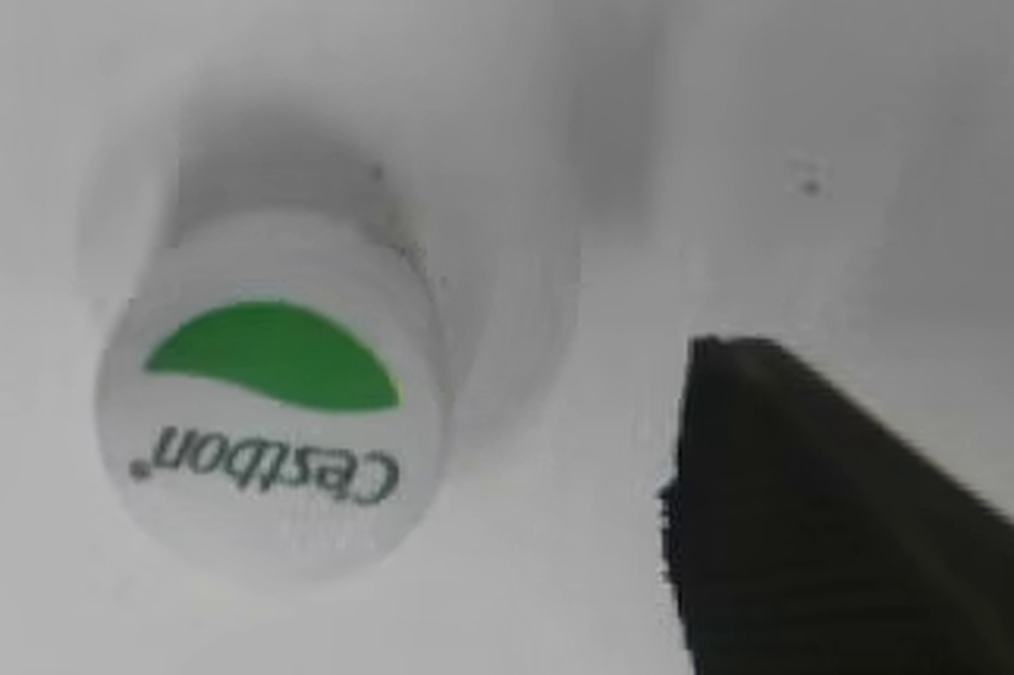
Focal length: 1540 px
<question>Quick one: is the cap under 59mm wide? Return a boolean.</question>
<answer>True</answer>
